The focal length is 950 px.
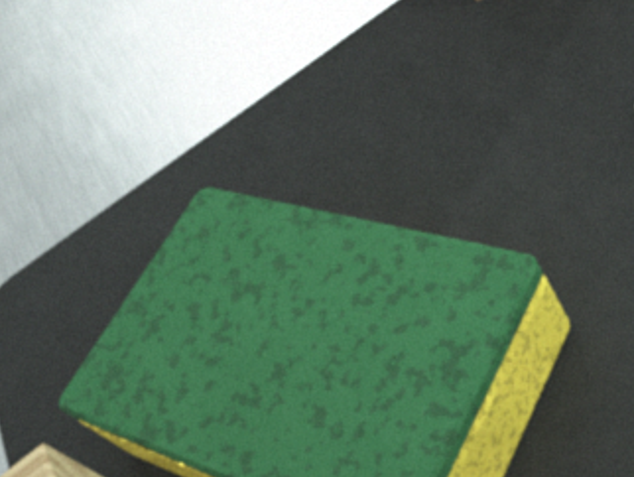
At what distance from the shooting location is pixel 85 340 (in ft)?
0.97

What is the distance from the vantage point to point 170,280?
0.25 meters

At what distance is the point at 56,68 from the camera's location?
399 millimetres

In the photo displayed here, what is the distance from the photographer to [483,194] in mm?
255

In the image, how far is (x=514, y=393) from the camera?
0.658 feet

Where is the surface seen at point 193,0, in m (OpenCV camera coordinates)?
(-0.046, -0.091, 0.382)

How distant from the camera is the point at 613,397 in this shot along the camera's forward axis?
203 millimetres

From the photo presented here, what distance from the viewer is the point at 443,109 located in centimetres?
28.1

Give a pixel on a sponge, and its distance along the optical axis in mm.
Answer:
(329, 373), 207 mm

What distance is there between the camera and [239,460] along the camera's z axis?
0.21 metres

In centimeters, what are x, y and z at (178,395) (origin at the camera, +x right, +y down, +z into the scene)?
(-3.1, 3.6, 22.5)

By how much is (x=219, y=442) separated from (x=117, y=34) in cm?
22.7
